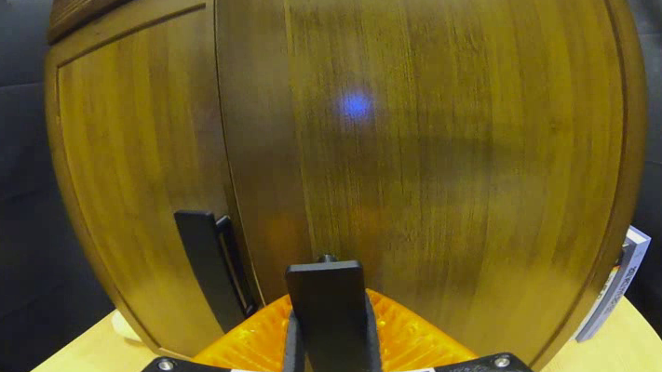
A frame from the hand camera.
The spot at pixel (263, 196) appears at a camera distance of 5 inches.
Straight-line distance, the spot at pixel (164, 56) to the spot at pixel (369, 90): 4 inches.
The z-distance from the camera to the spot at pixel (295, 29) is 4 inches.
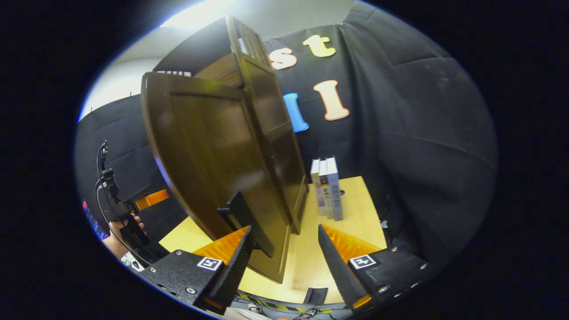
The spot at pixel (215, 204) appears at a camera distance of 6 inches.
Straight-line distance, the spot at pixel (210, 120) to the spot at pixel (215, 204): 5 inches.
The z-distance from the camera to the spot at pixel (231, 165) is 9 inches.
